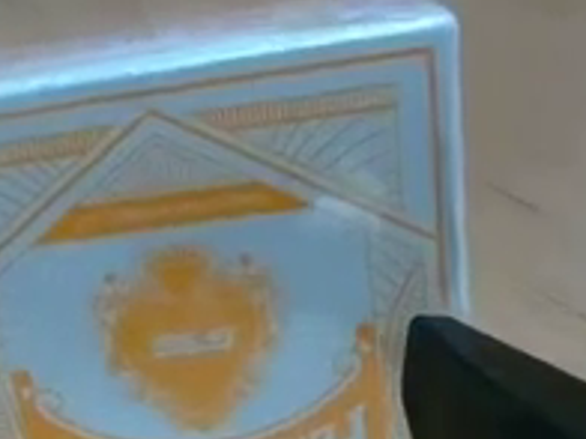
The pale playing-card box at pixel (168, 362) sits 12 cm from the camera.
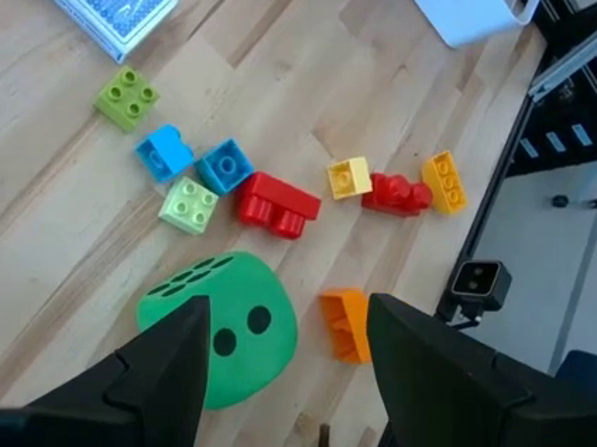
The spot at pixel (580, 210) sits 245 cm from the camera.
